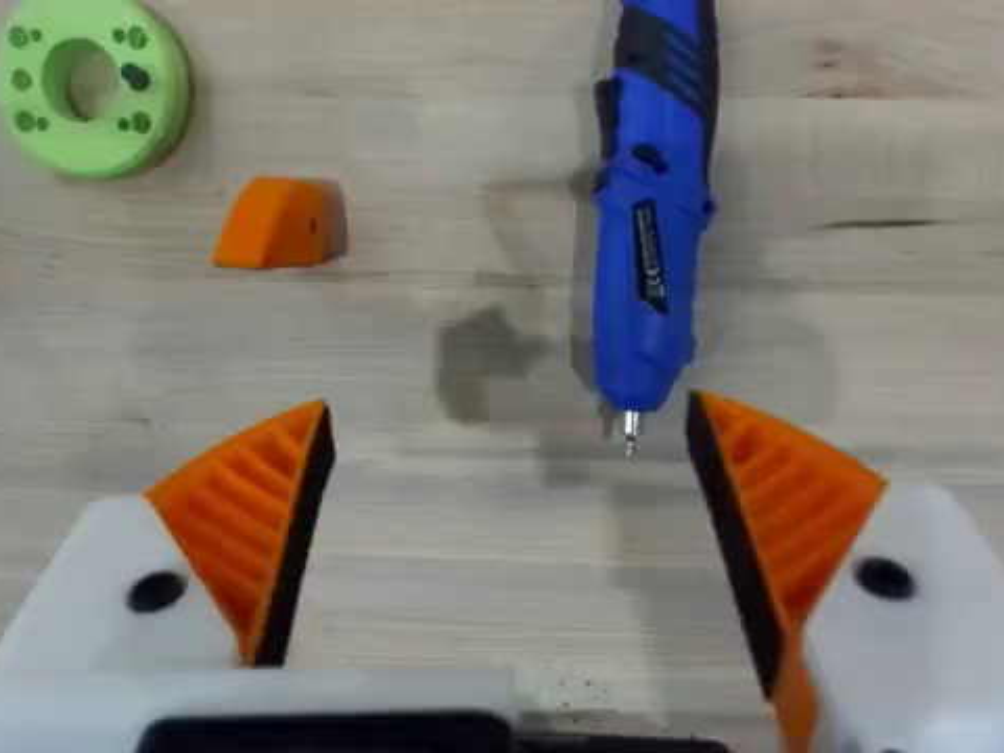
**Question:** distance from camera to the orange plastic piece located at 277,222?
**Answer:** 31.1cm

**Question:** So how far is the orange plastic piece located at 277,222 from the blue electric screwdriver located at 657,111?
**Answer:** 16.8cm

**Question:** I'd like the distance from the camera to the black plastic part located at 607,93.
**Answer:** 34.1cm

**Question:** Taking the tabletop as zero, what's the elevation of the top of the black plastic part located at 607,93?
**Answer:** 2.9cm

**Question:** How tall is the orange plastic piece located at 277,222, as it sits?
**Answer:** 8.9cm

